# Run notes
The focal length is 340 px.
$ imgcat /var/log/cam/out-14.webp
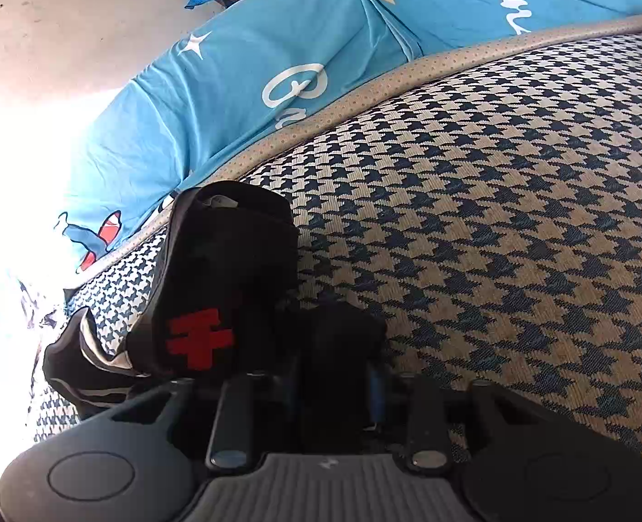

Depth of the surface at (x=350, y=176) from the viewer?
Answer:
The scene depth at the surface at (x=350, y=176) is 10.1 inches.
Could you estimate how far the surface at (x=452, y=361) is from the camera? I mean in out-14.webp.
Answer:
In camera coordinates, the surface at (x=452, y=361) has a depth of 5.4 inches.
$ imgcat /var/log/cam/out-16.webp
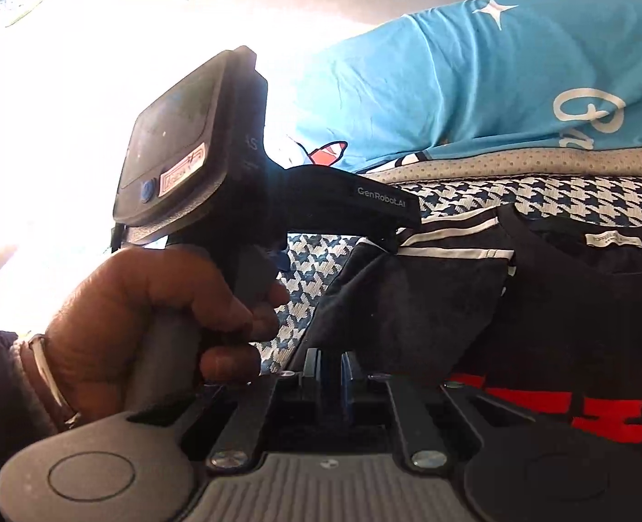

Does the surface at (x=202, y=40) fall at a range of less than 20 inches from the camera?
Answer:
no
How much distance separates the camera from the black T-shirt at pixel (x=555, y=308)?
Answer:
The z-distance from the camera to the black T-shirt at pixel (x=555, y=308) is 5.9 inches.
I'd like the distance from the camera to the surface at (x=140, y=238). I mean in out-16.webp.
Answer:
Looking through the camera, the surface at (x=140, y=238) is about 5.3 inches away.
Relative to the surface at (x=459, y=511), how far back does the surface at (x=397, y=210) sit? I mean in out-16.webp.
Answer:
Compared with the surface at (x=459, y=511), the surface at (x=397, y=210) is farther from the lens by 6.3 inches.
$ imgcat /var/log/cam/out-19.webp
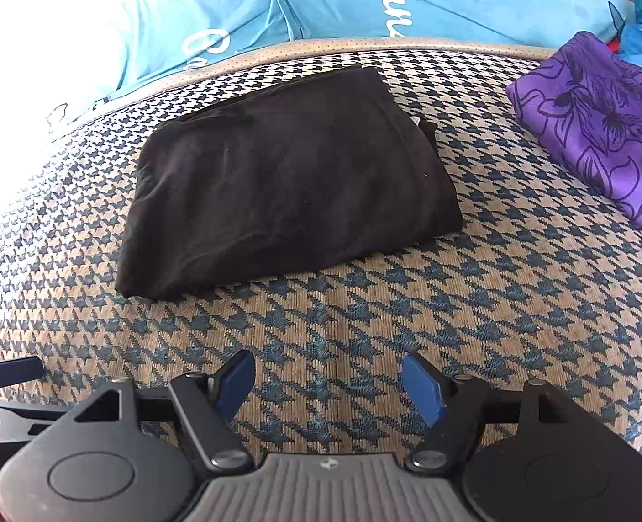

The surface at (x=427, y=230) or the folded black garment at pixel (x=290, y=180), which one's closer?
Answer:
Measured from the camera, the closer of the folded black garment at pixel (x=290, y=180) and the surface at (x=427, y=230) is the surface at (x=427, y=230).
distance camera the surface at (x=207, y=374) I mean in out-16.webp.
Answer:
The picture puts the surface at (x=207, y=374) at a depth of 5.2 inches.
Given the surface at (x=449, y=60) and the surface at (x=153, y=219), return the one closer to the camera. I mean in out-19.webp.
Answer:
Looking at the surface at (x=449, y=60) and the surface at (x=153, y=219), the camera sits closer to the surface at (x=153, y=219).
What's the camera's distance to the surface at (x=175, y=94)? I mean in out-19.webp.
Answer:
The surface at (x=175, y=94) has a depth from the camera of 16.0 inches.
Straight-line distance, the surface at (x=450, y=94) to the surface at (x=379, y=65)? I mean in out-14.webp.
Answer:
Straight-line distance, the surface at (x=450, y=94) to the surface at (x=379, y=65): 3.6 inches.
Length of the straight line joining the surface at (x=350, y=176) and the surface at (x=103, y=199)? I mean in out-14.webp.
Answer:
distance from the surface at (x=350, y=176) to the surface at (x=103, y=199) is roughly 14.2 inches
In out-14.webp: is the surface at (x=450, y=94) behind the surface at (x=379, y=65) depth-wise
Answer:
no
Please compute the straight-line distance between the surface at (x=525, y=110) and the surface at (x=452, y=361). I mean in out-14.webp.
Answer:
From the surface at (x=525, y=110) to the surface at (x=452, y=361) it is 8.1 inches.
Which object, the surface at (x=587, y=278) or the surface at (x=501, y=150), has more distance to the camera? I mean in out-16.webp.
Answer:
Checking the surface at (x=587, y=278) against the surface at (x=501, y=150), the farther from the camera turns out to be the surface at (x=501, y=150).
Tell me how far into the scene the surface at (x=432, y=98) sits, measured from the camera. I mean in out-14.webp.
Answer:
In camera coordinates, the surface at (x=432, y=98) has a depth of 10.9 inches.
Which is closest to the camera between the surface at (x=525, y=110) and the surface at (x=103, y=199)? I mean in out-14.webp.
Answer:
Comparing how far the surface at (x=525, y=110) and the surface at (x=103, y=199) are from the camera, the nearer is the surface at (x=525, y=110).
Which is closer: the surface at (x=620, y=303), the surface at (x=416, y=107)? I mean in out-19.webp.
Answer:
Between the surface at (x=620, y=303) and the surface at (x=416, y=107), the one that comes first in depth is the surface at (x=620, y=303).
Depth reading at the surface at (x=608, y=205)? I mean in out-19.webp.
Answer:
The surface at (x=608, y=205) lies at roughly 8.3 inches from the camera.
